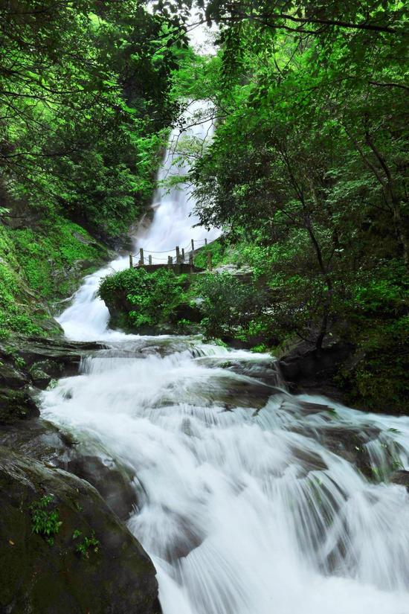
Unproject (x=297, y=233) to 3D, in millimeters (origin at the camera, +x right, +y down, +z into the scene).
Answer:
(2227, -1771, 8227)

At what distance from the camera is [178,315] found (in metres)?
13.3

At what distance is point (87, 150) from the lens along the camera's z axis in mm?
3674

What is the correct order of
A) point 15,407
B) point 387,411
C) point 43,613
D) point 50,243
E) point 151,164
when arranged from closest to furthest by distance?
point 43,613 < point 15,407 < point 387,411 < point 151,164 < point 50,243

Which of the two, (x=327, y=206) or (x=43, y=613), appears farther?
(x=327, y=206)

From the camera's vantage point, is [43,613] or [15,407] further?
[15,407]

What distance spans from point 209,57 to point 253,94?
7.91m

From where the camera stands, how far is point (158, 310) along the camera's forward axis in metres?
14.2

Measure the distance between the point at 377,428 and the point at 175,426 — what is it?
315cm

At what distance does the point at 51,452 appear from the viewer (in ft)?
12.3

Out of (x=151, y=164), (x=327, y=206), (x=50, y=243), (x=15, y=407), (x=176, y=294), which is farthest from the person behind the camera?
(x=50, y=243)

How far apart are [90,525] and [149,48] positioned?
12.1 ft

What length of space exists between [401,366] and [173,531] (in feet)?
15.9

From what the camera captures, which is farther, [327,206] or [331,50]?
[327,206]

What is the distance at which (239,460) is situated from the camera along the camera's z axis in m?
4.79

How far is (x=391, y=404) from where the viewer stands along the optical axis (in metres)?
6.25

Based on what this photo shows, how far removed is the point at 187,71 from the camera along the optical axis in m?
9.34

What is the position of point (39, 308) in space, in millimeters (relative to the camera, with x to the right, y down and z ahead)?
(-5652, 51, 11734)

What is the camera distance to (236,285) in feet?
25.7

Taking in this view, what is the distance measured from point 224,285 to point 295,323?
7.18ft

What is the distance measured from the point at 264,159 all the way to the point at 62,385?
5881 millimetres

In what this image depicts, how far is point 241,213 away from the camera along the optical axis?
20.9ft

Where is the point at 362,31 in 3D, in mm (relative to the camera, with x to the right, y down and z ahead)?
(1439, -2505, 3113)
